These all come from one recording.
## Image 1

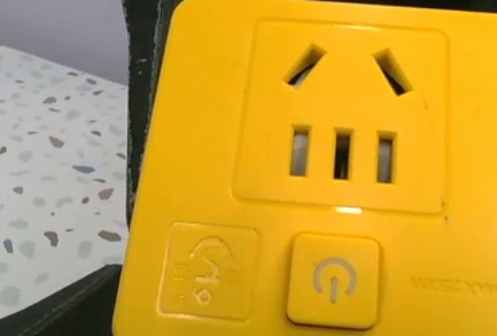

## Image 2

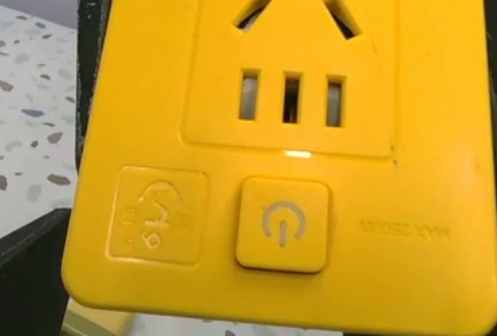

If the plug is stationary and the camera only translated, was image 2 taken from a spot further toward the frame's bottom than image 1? yes
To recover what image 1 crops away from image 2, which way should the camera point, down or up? down
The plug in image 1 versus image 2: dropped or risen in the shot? dropped
